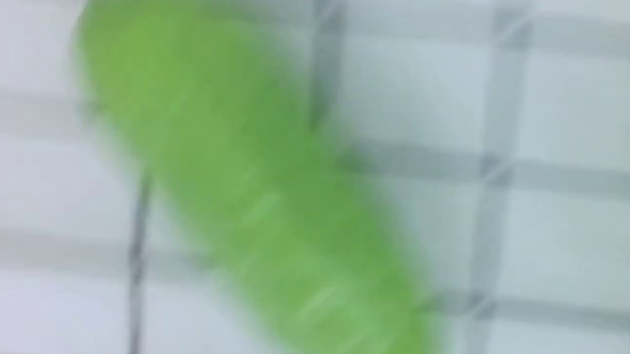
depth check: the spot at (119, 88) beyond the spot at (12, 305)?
no
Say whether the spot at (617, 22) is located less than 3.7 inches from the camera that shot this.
no
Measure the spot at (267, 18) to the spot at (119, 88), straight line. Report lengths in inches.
1.8 inches
